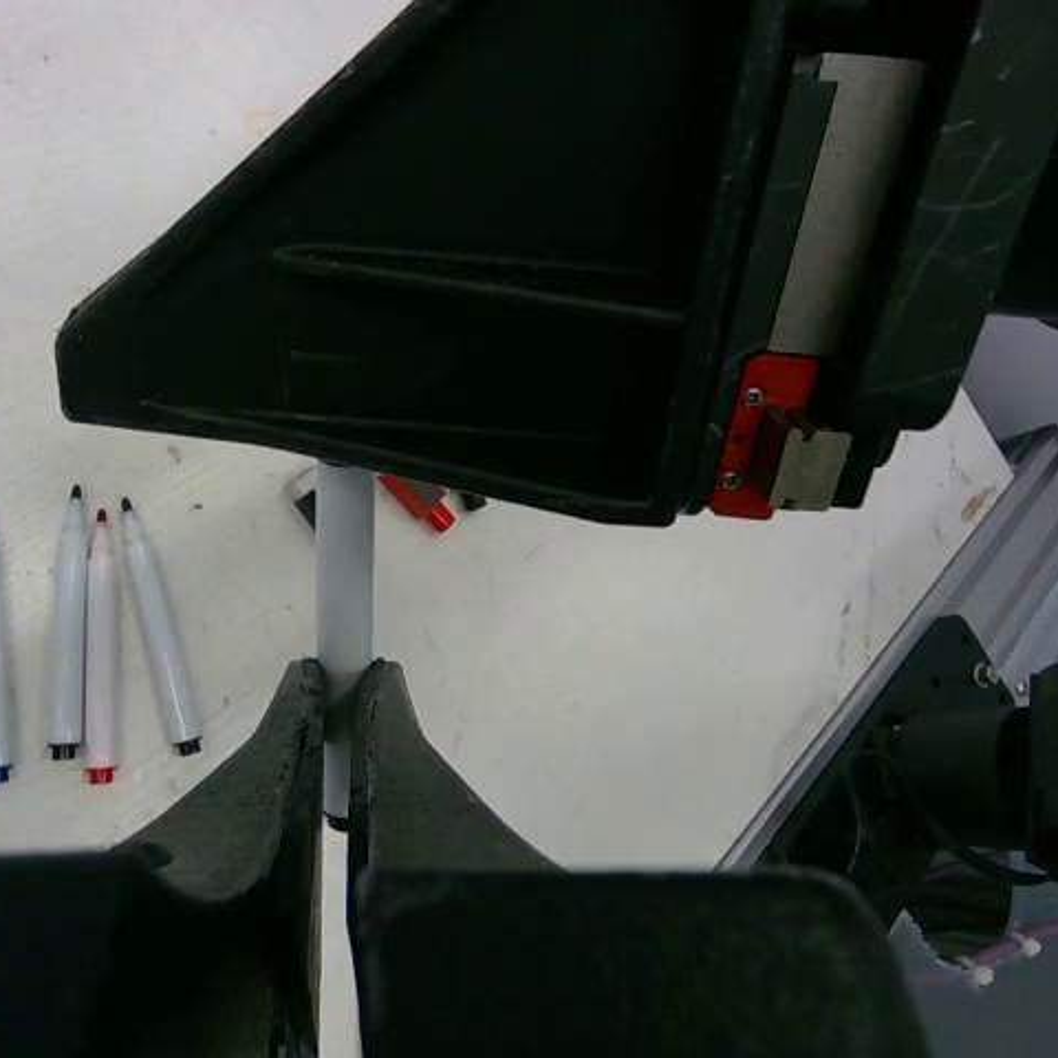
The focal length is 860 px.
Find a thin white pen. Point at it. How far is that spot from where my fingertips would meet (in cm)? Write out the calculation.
Where the fingertips would meet: at (363, 678), depth ≈ 14.8 cm
Thin white pen: at (100, 715), depth ≈ 27.0 cm
Forward = object depth - fingertip depth = 27.0 - 14.8 = 12.2 cm
Right of the fingertips ≈ -9.0 cm
Down from the fingertips ≈ 3.2 cm
Total distance = √(forward² + right² + down²) = √(12.2² + (-9.0)² + 3.2²) = 15.5 cm
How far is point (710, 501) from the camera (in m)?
0.099
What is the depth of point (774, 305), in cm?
8.8
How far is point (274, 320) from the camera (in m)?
0.106
